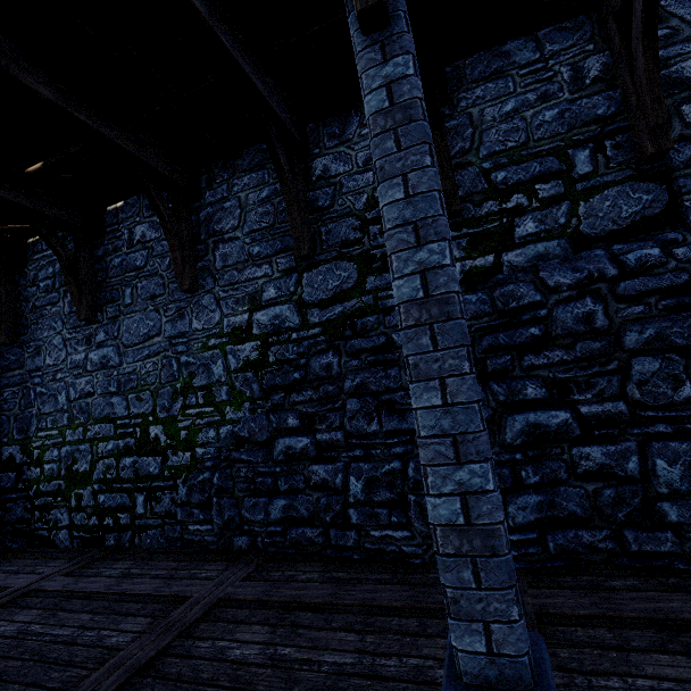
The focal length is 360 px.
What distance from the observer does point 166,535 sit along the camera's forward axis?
5.67 meters

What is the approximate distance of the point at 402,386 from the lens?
4.29 metres

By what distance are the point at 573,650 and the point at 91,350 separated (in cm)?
767

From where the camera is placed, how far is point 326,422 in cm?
481

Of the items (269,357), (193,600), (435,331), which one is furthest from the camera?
(269,357)

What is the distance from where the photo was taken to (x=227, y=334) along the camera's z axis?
5624 mm

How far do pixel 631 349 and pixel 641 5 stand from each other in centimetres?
322

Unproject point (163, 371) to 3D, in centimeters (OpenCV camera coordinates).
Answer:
(-300, 42, 600)

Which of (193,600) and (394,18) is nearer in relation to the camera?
(394,18)

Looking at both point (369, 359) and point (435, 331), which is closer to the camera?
point (435, 331)

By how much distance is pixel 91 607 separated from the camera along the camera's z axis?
13.4 feet

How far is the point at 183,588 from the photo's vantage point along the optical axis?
4150mm

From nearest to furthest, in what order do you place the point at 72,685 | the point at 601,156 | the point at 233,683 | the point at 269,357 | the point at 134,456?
the point at 233,683 < the point at 72,685 < the point at 601,156 < the point at 269,357 < the point at 134,456

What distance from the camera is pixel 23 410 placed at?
23.3 feet

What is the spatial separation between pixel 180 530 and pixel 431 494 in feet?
16.7

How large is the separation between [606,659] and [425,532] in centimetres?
172

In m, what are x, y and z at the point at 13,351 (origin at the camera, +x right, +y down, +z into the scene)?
(-6.60, 0.12, 7.26)

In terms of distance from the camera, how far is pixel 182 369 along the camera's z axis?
587 centimetres

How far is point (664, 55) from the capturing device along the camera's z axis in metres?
3.86

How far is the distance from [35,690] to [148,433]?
11.4 feet

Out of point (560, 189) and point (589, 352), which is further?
point (560, 189)

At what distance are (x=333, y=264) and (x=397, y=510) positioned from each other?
128 inches

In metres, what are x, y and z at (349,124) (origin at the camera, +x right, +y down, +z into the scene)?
(0.06, -3.17, 5.20)
